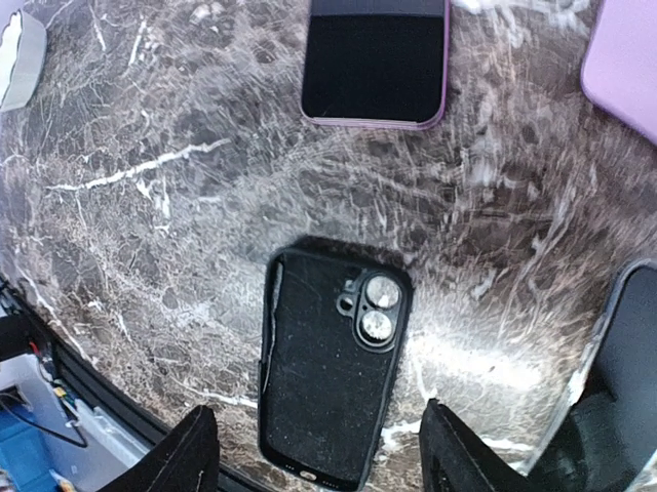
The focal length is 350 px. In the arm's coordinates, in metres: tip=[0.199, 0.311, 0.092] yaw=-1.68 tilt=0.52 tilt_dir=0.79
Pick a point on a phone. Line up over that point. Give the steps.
Phone: pixel (375, 72)
Going straight down, the gripper lands at: (388, 332)
Error right in the image ≈ -0.006 m
Error up in the image ≈ 0.124 m
Image right, in the arm's axes = (cos(yaw), sin(yaw)) = (cos(-1.68), sin(-1.68)) = (-0.109, -0.994)
Image up, in the arm's axes = (-sin(yaw), cos(yaw)) = (0.994, -0.109)
Move = error right * image right + error up * image up = -0.006 * (-0.109, -0.994) + 0.124 * (0.994, -0.109) = (0.124, -0.008) m
Target = tip + move = (0.199, 0.311) + (0.124, -0.008) = (0.323, 0.303) m
Distance to move = sqrt(0.124^2 + (-0.008)^2) = 0.124 m
Already lined up (within 0.02 m)? 0.124 >= 0.02, so no
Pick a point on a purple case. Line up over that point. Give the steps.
Purple case: pixel (330, 122)
Going straight down, the gripper lands at: (388, 332)
Error right in the image ≈ -0.029 m
Error up in the image ≈ 0.102 m
Image right, in the arm's axes = (cos(yaw), sin(yaw)) = (cos(-1.68), sin(-1.68)) = (-0.109, -0.994)
Image up, in the arm's axes = (-sin(yaw), cos(yaw)) = (0.994, -0.109)
Move = error right * image right + error up * image up = -0.029 * (-0.109, -0.994) + 0.102 * (0.994, -0.109) = (0.105, 0.018) m
Target = tip + move = (0.199, 0.311) + (0.105, 0.018) = (0.304, 0.329) m
Distance to move = sqrt(0.105^2 + 0.018^2) = 0.107 m
Already lined up (within 0.02 m)? 0.107 >= 0.02, so no
